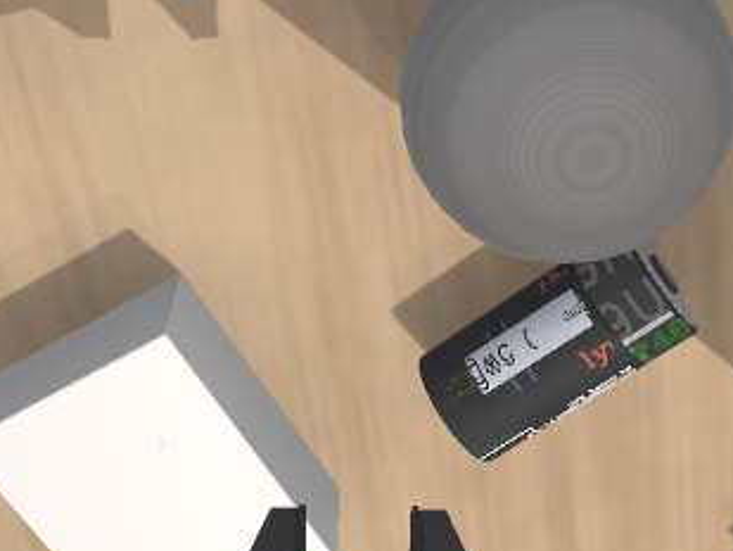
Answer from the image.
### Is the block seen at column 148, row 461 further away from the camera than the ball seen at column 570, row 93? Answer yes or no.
Yes

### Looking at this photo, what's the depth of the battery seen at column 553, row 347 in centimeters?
~25 centimeters

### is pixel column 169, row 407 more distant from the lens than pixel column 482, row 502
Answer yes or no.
No

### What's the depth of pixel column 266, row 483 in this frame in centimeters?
~26 centimeters

